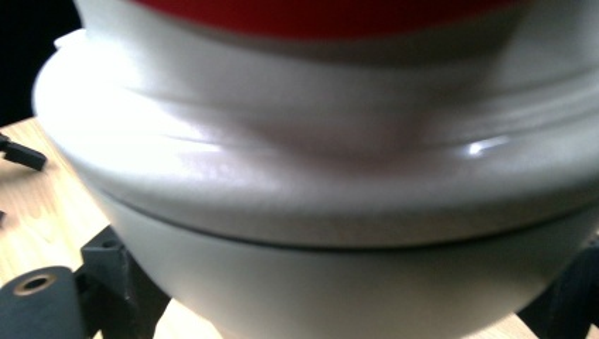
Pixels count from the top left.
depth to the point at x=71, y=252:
28.1 cm
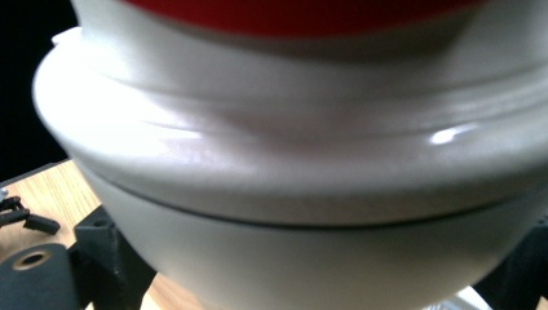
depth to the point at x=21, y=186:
48.4 cm
